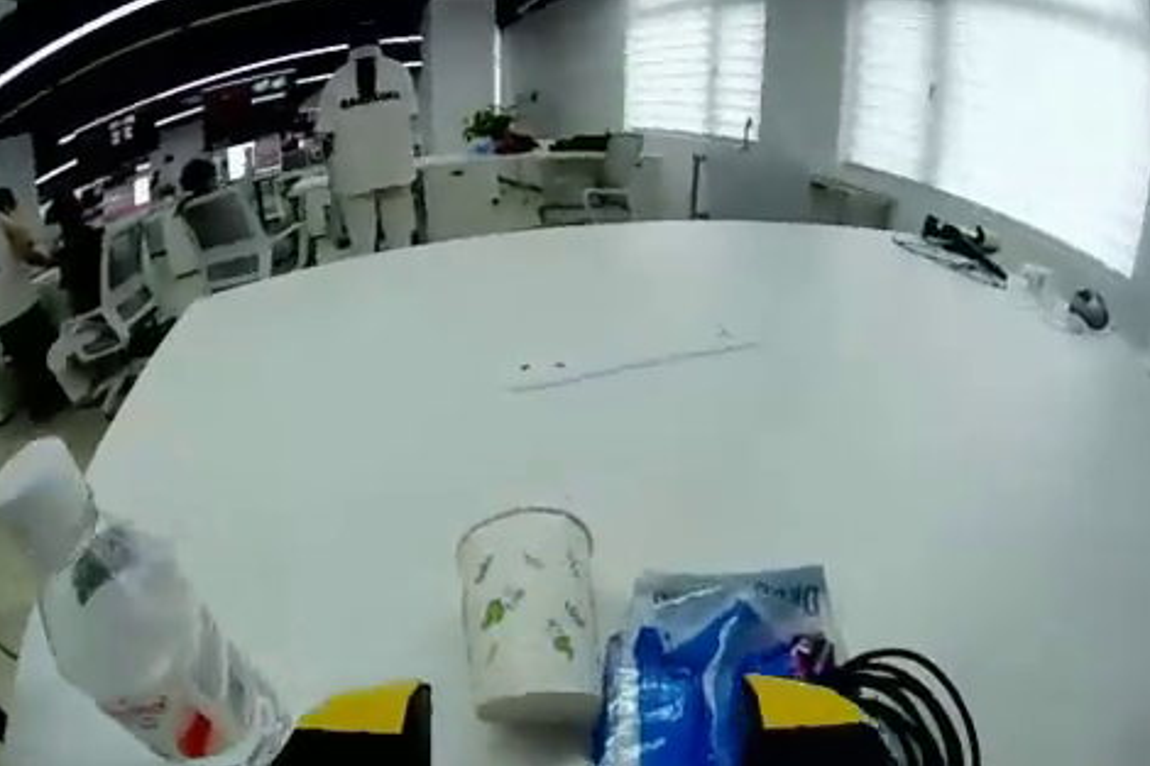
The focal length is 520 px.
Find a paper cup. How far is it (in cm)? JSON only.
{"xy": [529, 625], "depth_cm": 19.3}
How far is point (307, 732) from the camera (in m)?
0.08
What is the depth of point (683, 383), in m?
0.47
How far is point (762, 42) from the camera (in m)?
2.50
